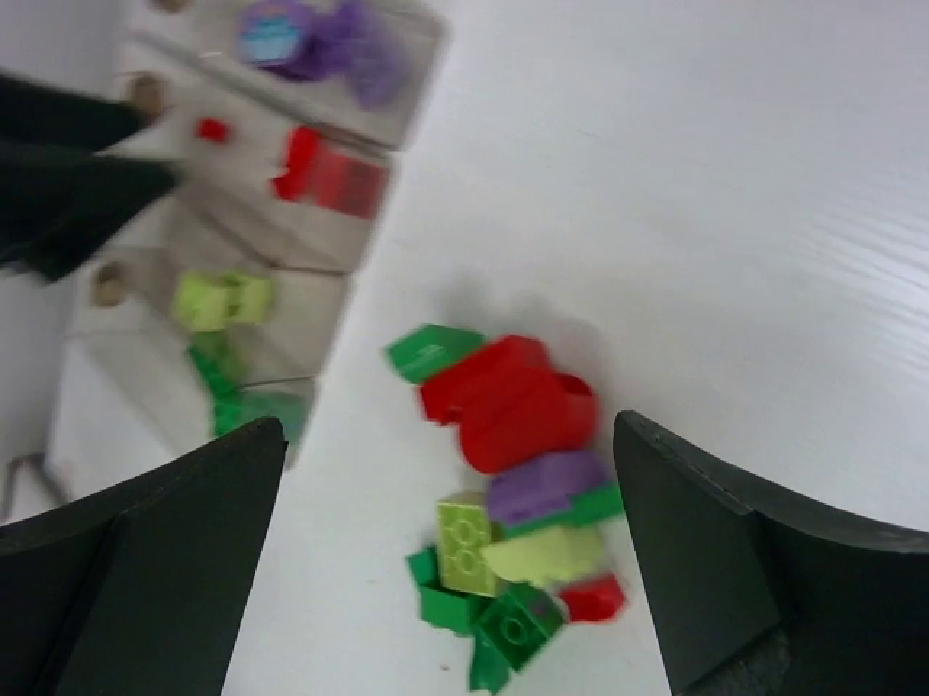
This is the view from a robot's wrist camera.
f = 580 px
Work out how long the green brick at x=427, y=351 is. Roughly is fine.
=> The length of the green brick at x=427, y=351 is about 40mm.
